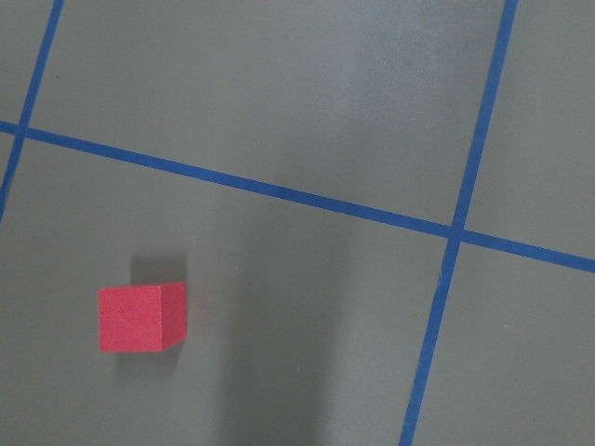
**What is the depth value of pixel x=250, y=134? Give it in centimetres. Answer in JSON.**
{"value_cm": 37.7}

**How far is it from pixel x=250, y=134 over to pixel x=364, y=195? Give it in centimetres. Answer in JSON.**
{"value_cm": 11.3}

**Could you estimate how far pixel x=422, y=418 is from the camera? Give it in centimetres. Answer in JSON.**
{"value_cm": 34.8}

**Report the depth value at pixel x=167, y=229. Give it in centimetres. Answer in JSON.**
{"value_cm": 38.1}

